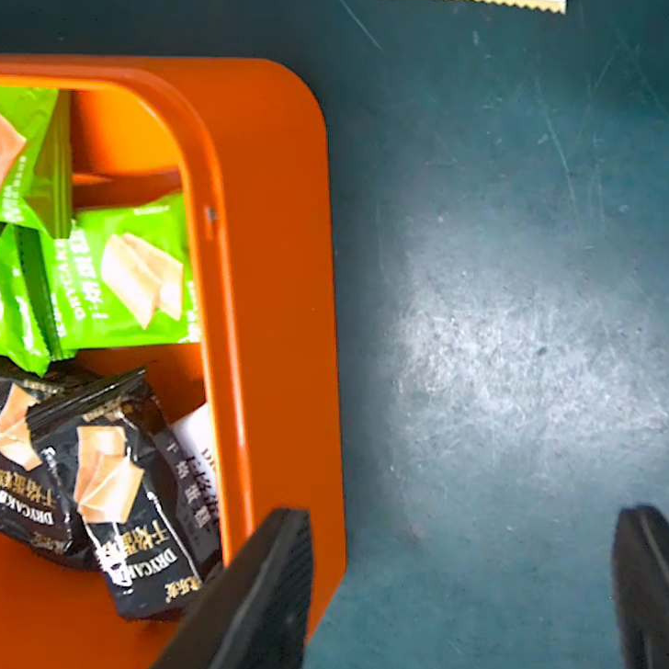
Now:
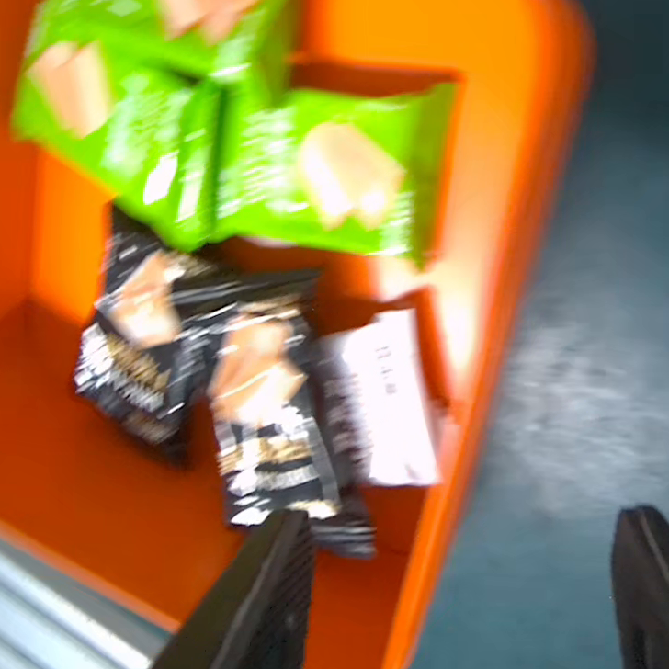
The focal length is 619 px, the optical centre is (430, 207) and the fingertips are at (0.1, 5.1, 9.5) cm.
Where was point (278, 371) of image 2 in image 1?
[125, 467]
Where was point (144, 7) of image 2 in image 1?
out of view
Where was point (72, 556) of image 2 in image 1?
out of view
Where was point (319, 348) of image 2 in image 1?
[166, 435]
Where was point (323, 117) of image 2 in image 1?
[108, 231]
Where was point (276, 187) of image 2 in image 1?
[94, 300]
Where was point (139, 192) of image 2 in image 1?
out of view
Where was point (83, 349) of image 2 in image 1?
out of view
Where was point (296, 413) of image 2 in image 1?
[149, 502]
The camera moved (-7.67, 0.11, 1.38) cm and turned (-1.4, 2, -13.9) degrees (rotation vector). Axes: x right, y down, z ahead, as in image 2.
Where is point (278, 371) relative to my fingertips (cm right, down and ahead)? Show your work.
Match in image 1: (125, 467)
Lens distortion: small
Without the rotation = (125, 467) rotated by (1.4, -2, 13.9) degrees = (48, 370)
Parallax in x = 48 - 278 = -230 px
Pixels from centre = 48 - 430 = -382 px
Depth = (focal length * move right - pixels from centre * move ahead) / parallax = (619 * (-7.67) - (-382) * 1.38) / (-230) = (-4747.73 - (-527.16)) / (-230) = -4220.57 / (-230) = 18.4 cm
Right of the camera: about -4.5 cm
Down from the camera: about 4.5 cm
Offset = (right, down, depth) - fingertips = (-4.5, 4.5, 18.4) - (0.1, 5.1, 9.5) = (-4.6, -0.6, 8.9) cm
Is that point where the fingertips would close? no
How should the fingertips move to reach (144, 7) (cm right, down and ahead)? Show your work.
Match in image 1: out of view, so can't triangulate
Depth by eye: about 18.3 cm
Right of the camera: about -8.5 cm
Down from the camera: about -5.5 cm
Offset = (right, down, depth) - fingertips = (-8.5, -5.5, 18.3) - (0.1, 5.1, 9.5) = (-8.6, -10.6, 8.8) cm
Is that point where the fingertips would close? no
